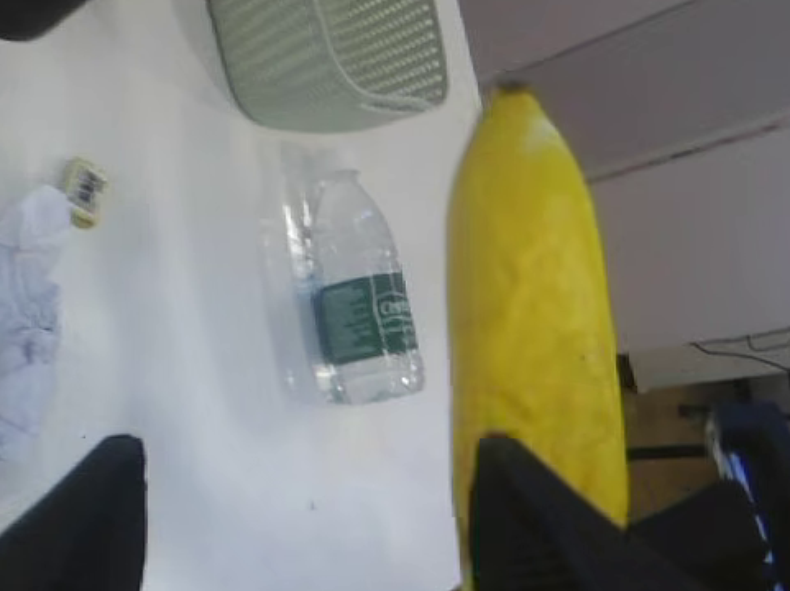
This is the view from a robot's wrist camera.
**How far away is the bottle at column 370, row 363 from the hand's fingertips?**
0.393 m, roughly.

